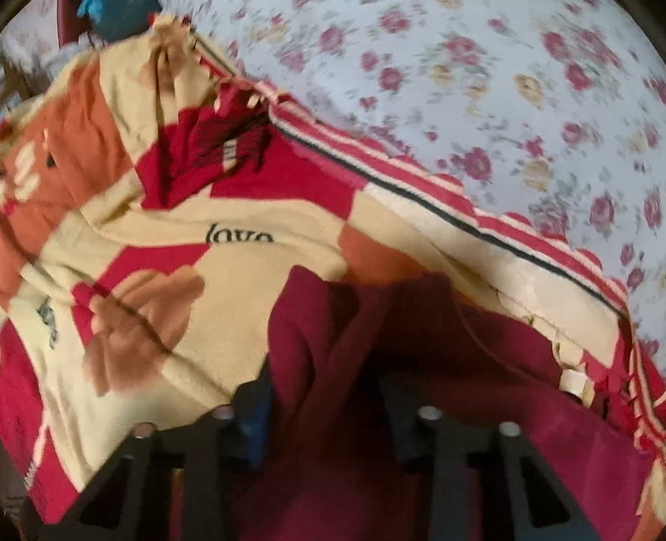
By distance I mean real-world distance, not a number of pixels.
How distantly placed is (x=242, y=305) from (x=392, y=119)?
0.178 m

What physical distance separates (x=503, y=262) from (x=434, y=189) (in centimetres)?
7.5

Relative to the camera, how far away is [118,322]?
0.473ft

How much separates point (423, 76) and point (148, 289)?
0.845 feet

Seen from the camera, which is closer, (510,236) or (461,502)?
(461,502)

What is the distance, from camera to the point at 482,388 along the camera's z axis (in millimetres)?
111

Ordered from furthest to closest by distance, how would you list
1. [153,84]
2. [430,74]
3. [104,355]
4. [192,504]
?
1. [153,84]
2. [430,74]
3. [104,355]
4. [192,504]

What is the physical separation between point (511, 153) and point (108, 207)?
1.103 feet

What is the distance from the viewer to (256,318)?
0.497ft

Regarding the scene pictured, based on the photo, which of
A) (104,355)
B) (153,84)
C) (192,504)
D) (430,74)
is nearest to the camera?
(192,504)

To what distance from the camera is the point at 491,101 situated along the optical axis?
0.146 metres

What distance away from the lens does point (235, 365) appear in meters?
0.136

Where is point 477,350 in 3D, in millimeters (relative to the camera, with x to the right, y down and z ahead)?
(70, 38, 116)

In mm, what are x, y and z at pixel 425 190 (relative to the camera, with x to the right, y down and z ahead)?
(71, -61, 195)

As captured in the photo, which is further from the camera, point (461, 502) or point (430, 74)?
point (430, 74)

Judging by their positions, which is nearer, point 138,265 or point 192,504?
point 192,504

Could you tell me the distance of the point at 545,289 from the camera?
16.1 centimetres

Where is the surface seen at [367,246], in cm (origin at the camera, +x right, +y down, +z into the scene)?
(2.3, -1.6, 18.3)

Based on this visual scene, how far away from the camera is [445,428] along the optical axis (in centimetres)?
6.5

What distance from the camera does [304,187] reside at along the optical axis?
20.7 centimetres

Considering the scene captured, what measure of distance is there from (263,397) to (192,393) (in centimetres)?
7.0

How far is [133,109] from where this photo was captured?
0.189 metres

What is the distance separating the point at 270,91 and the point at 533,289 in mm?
257
